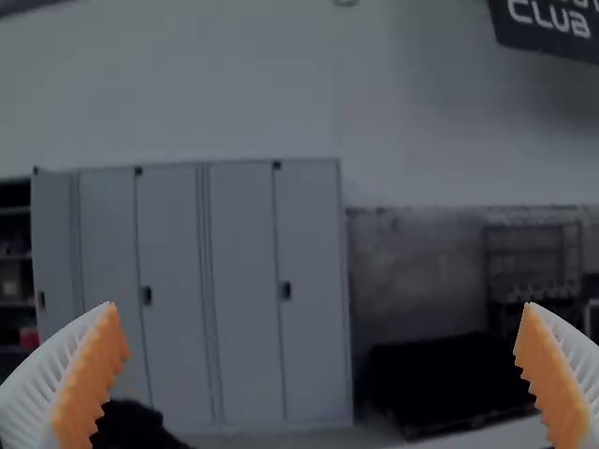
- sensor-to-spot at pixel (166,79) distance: 3.08 m.
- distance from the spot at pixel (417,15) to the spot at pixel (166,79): 1.86 m.
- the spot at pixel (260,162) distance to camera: 3.28 m.
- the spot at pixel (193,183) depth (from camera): 3.23 m.
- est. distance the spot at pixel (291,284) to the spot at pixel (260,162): 0.82 m.
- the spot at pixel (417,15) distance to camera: 3.46 m.
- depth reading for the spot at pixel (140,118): 3.10 m.
